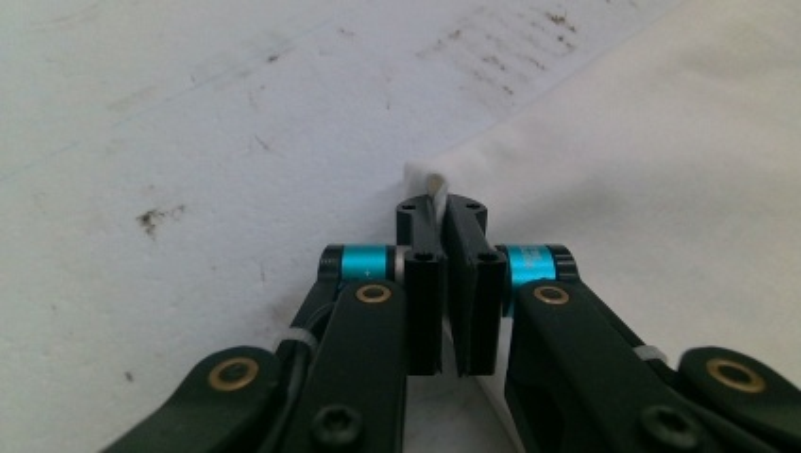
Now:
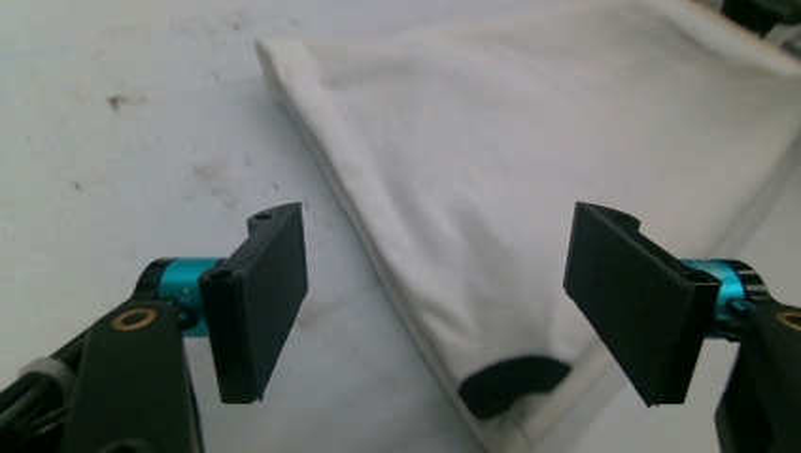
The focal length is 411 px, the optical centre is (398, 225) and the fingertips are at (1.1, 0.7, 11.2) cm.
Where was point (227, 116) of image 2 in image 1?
[295, 209]
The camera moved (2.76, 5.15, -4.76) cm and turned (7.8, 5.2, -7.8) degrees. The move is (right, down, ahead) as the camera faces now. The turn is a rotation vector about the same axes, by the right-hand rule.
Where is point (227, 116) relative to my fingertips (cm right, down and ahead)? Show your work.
Same point in image 1: (295, 209)
Lens distortion: small
Without the rotation = (295, 209) rotated by (-7.8, -5.2, 7.8) degrees = (254, 248)
Parallax in y = 248 - 116 = 132 px
Pixels from centre = 248 - 225 = 23 px
Depth = (focal length × move down - pixels from centre × move ahead) / parallax = (411 × 5.15 - 23 × (-4.76)) / 132 = (2116.65 - (-109.48)) / 132 = 2226.13 / 132 = 16.9 cm
Right of the camera = (x - centre x) × depth / focal length = (227 - 398) × 16.9 / 411 = -7.0 cm
Down from the camera = (y - centre y) × depth / focal length = (116 - 225) × 16.9 / 411 = -4.5 cm
From the fingertips = (right, down, depth) - fingertips = (-7.0, -4.5, 16.9) - (1.1, 0.7, 11.2) = (-8.1, -5.2, 5.7) cm
If I closed now, would that point be between the fingertips? no
